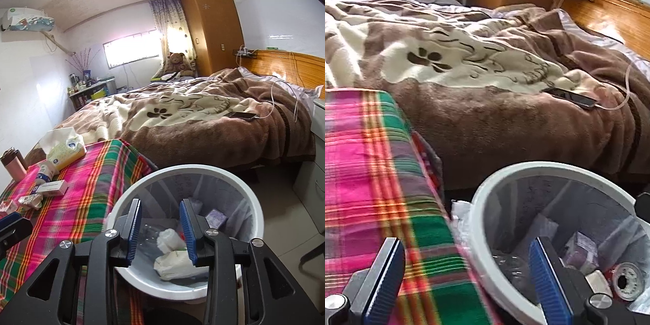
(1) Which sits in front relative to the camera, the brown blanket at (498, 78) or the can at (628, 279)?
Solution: The can
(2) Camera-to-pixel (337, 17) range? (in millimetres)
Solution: 1001 mm
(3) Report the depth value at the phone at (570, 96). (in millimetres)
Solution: 802 mm
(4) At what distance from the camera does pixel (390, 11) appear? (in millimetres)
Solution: 1241 mm
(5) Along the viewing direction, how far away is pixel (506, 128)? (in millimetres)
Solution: 632 mm
